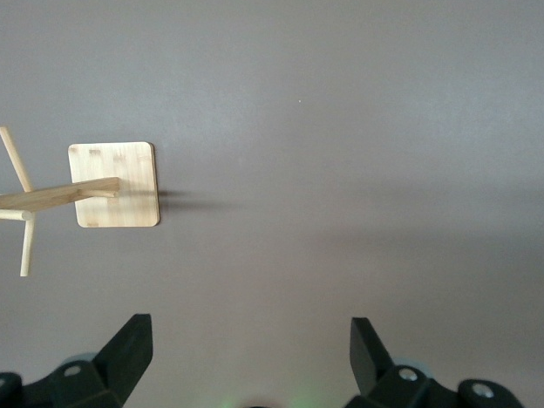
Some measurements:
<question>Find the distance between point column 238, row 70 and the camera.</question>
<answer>around 60.5 centimetres</answer>
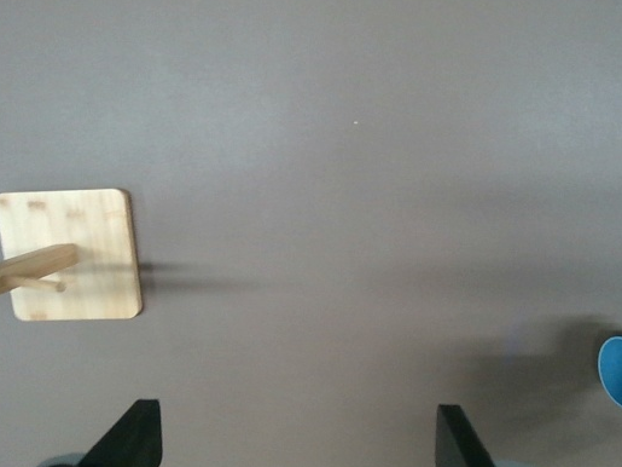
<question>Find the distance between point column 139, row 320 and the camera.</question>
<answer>around 59.7 centimetres</answer>
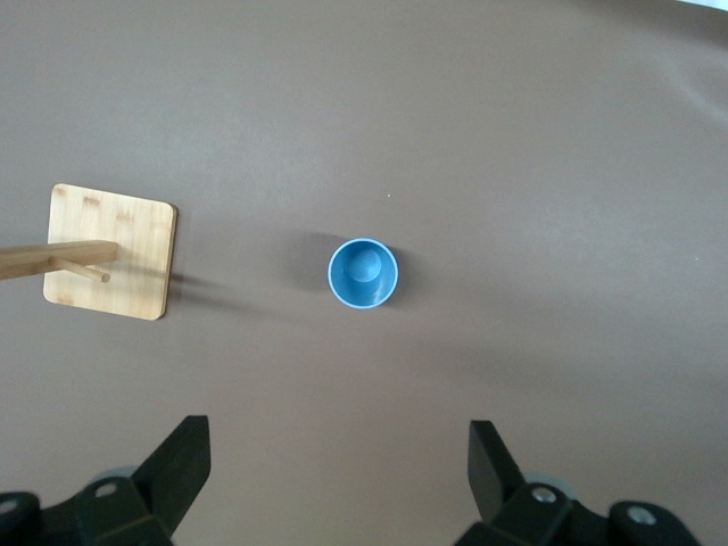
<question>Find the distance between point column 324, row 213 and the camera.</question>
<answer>around 59.2 centimetres</answer>
